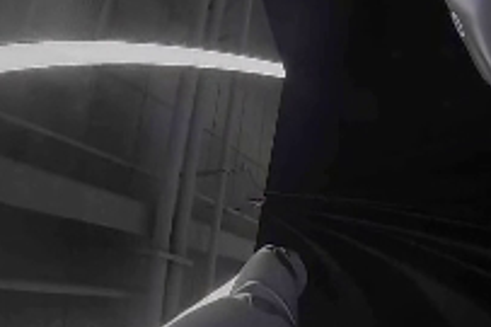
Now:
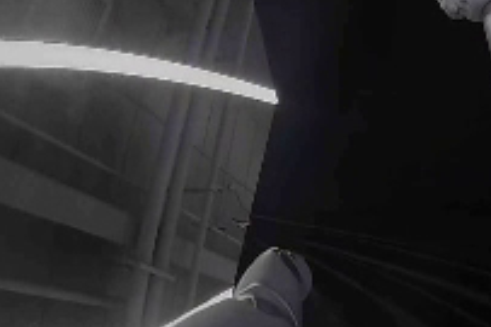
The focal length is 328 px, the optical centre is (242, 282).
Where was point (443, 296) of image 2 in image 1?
[465, 260]
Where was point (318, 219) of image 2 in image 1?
[333, 190]
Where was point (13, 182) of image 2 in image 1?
[26, 184]
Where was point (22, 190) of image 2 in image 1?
[36, 191]
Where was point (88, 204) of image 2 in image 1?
[102, 198]
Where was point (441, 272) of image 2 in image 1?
[461, 236]
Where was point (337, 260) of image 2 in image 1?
[355, 231]
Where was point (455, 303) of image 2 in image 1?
[478, 267]
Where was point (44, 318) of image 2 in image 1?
[66, 315]
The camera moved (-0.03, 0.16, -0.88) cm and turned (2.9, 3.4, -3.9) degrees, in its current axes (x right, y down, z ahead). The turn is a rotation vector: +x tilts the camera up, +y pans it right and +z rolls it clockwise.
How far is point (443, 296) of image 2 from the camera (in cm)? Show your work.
Same point in image 1: (465, 260)
Lens distortion: too large to triangulate
Depth by eye ≈ 100.7 cm
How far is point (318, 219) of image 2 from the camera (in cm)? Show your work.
Same point in image 1: (333, 190)
Lens distortion: too large to triangulate
Depth by eye ≈ 147.8 cm
